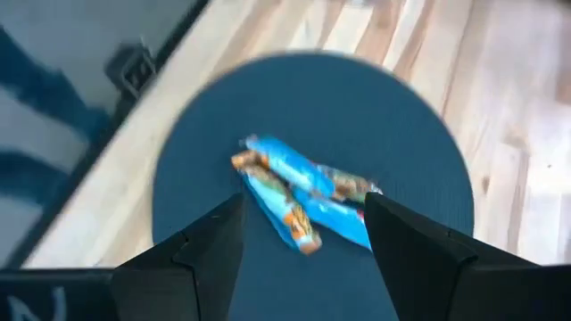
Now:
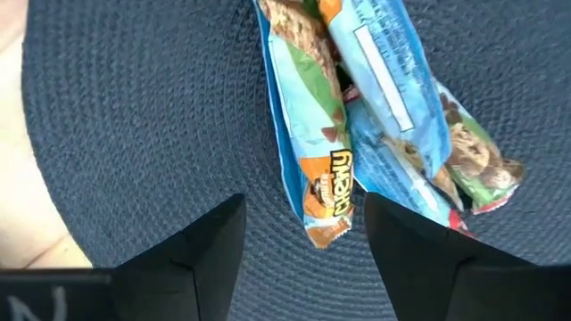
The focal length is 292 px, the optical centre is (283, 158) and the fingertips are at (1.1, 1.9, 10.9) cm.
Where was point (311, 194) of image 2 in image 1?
[293, 231]
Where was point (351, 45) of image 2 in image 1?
[279, 168]
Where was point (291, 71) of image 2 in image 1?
[262, 187]
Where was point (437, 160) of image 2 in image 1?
[327, 190]
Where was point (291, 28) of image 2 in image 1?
[255, 172]
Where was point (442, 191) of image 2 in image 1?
[343, 203]
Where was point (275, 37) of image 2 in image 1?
[251, 178]
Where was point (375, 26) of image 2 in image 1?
[283, 158]
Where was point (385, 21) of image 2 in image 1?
[284, 155]
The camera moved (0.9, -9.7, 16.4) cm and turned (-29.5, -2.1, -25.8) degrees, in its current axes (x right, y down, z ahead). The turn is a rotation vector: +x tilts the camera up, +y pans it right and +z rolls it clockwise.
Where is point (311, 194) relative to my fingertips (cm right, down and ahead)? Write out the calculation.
Same point in image 1: (293, 231)
Lens distortion: small
Corrected for the turn = (293, 231) rotated by (29.5, 2.1, 25.8) degrees = (305, 82)
Parallax in y = 82 − 194 = -112 px
Pixels from centre = 82 − 158 = -76 px
Depth = (focal length × move down − pixels from centre × move ahead) / parallax = (292 × (-9.7) − (-76) × 16.4) / (-112) = (-2832.4 − (-1246.4)) / (-112) = -1586 / (-112) = 14.2 cm
Right of the camera = (x − centre x) × depth / focal length = (311 − 283) × 14.2 / 292 = 1.4 cm
Down from the camera = (y − centre y) × depth / focal length = (194 − 158) × 14.2 / 292 = 1.8 cm
Offset = (right, down, depth) − fingertips = (1.4, 1.8, 14.2) − (1.1, 1.9, 10.9) = (0.3, -0.1, 3.3) cm
Would closing now pinch that exact spot? no
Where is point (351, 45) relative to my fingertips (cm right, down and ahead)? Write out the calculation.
Same point in image 1: (279, 168)
Lens distortion: small
Corrected for the turn = (279, 168) rotated by (29.5, 2.1, 25.8) degrees = (322, 11)
Parallax in y = 11 − 45 = -34 px
Pixels from centre = 11 − 158 = -147 px
Depth = (focal length × move down − pixels from centre × move ahead) / parallax = (292 × (-9.7) − (-147) × 16.4) / (-34) = (-2832.4 − (-2410.8)) / (-34) = -421.6 / (-34) = 12.4 cm
Right of the camera = (x − centre x) × depth / focal length = (351 − 283) × 12.4 / 292 = 2.9 cm
Down from the camera = (y − centre y) × depth / focal length = (45 − 158) × 12.4 / 292 = -4.8 cm
Offset = (right, down, depth) − fingertips = (2.9, -4.8, 12.4) − (1.1, 1.9, 10.9) = (1.8, -6.7, 1.5) cm
Would closing now pinch that exact spot? no
